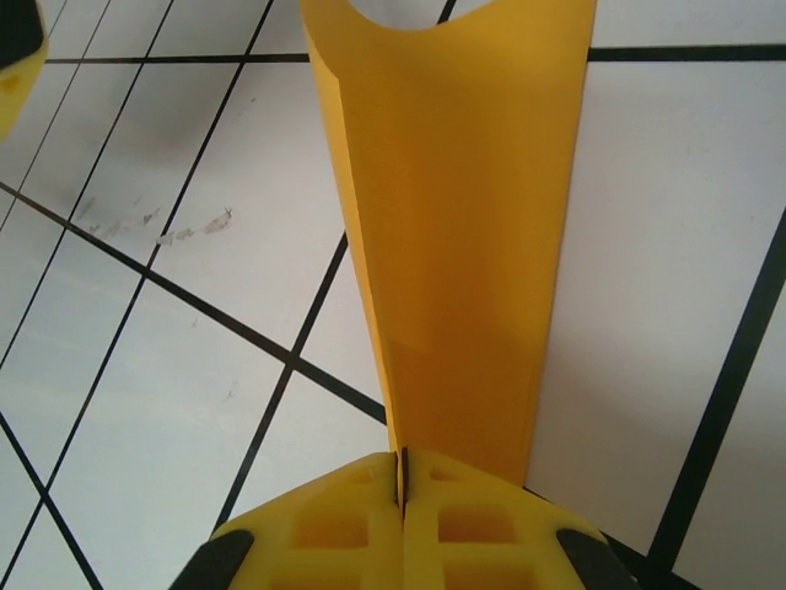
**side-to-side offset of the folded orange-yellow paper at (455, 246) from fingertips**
Right by 13 millimetres.

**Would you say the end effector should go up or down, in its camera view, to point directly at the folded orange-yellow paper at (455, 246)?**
Up.

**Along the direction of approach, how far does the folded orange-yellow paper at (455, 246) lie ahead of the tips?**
45 millimetres.

